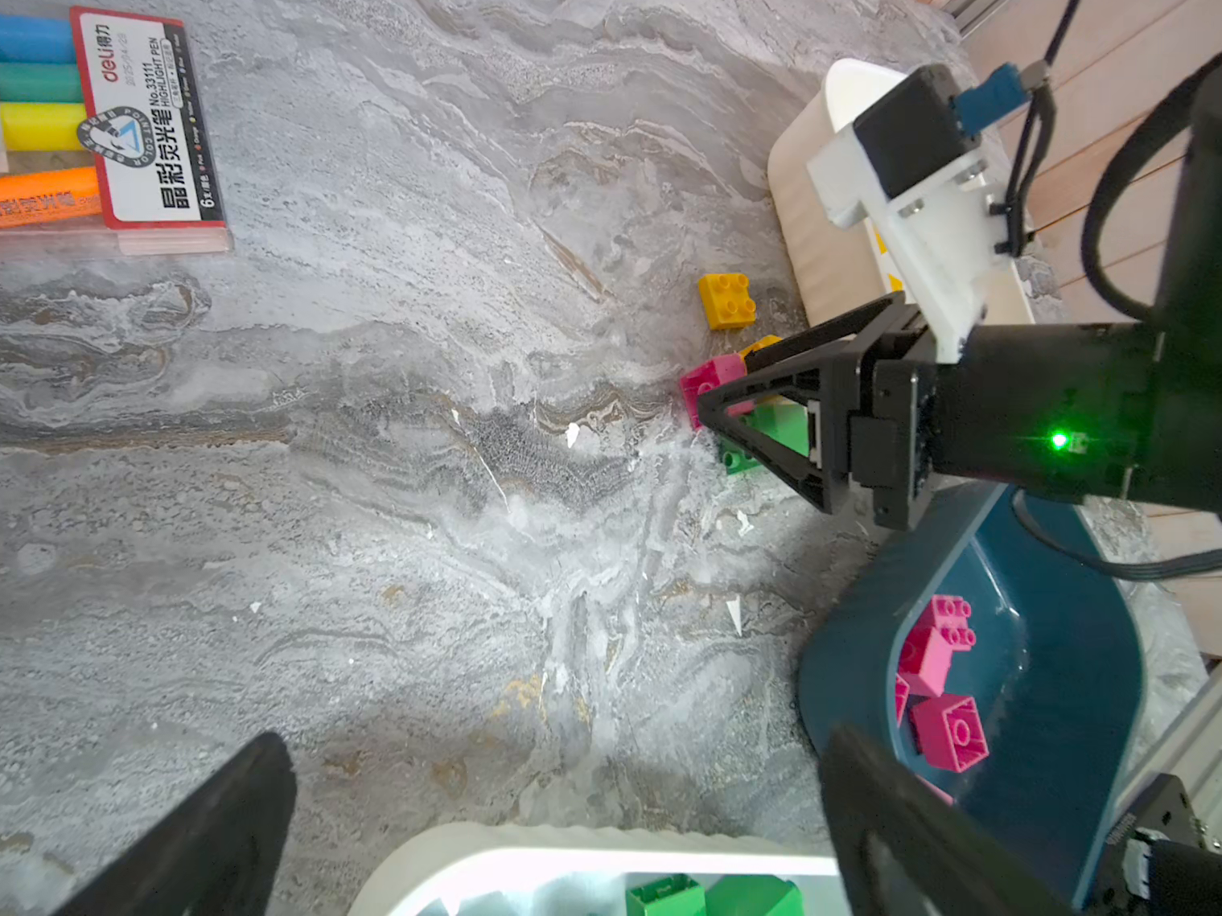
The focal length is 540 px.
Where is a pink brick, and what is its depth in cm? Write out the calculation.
Location: (948, 729)
Endpoints: (917, 743), (981, 724)
Span in the image = sqrt((981 - 917)**2 + (743 - 724)**2) = 67 px
Physical span ~ 4.2 cm
Distance from the camera = focal length * physical span / span in the image = 540 * 4.2 / 67 = 33.9 cm
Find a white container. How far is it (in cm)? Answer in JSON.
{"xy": [599, 867], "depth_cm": 17.5}
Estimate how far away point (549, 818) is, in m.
0.236
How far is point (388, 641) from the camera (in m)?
0.226
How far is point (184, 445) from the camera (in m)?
0.211
